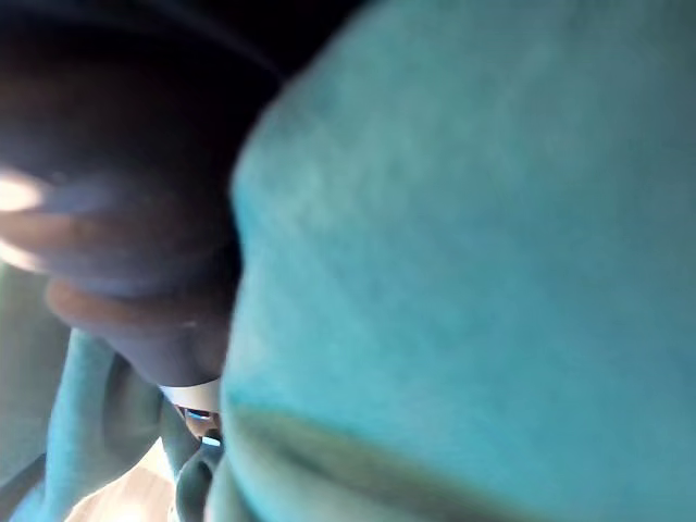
(1) What's the depth of pixel (297, 188) in this frame?
Solution: Roughly 5.4 cm.
(2) Is pixel (649, 322) out past 8 cm from the camera? Reply YES or NO.
Solution: NO.
(3) Say which is nearer to the lens: pixel (275, 463) or pixel (572, 362).
Solution: Pixel (572, 362), I think.
